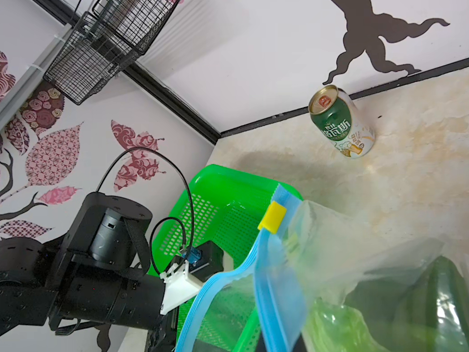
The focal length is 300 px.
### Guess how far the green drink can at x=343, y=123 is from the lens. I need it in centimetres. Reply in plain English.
From where the picture was taken, the green drink can at x=343, y=123 is about 45.2 cm away.

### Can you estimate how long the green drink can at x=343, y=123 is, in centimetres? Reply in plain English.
From one end to the other, the green drink can at x=343, y=123 is roughly 12.4 cm.

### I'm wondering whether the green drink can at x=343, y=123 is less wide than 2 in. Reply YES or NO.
NO

